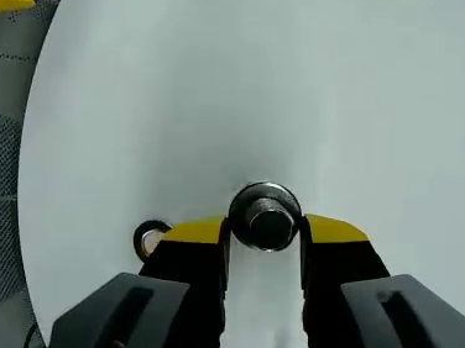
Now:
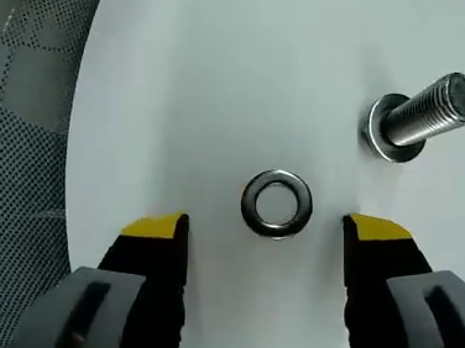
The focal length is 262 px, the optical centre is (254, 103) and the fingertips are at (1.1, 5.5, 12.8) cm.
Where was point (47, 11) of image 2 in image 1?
[9, 27]
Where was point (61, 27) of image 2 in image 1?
[22, 40]
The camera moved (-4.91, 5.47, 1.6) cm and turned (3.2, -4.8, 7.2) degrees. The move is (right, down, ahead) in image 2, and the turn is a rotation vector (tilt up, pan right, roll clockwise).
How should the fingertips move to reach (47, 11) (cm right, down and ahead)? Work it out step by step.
In image 1: (9, 27)
Lens distortion: too large to triangulate
Depth ≈ 15.0 cm
Right of the camera ≈ -16.5 cm
Down from the camera ≈ -7.3 cm
Offset = (right, down, depth) - fingertips = (-16.5, -7.3, 15.0) - (1.1, 5.5, 12.8) = (-17.6, -12.8, 2.2) cm
Between the fingers? no
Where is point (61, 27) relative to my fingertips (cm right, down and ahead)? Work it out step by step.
In image 1: (22, 40)
Lens distortion: too large to triangulate
Depth ≈ 16.3 cm
Right of the camera ≈ -15.7 cm
Down from the camera ≈ -6.2 cm
Offset = (right, down, depth) - fingertips = (-15.7, -6.2, 16.3) - (1.1, 5.5, 12.8) = (-16.8, -11.7, 3.5) cm
Between the fingers? no
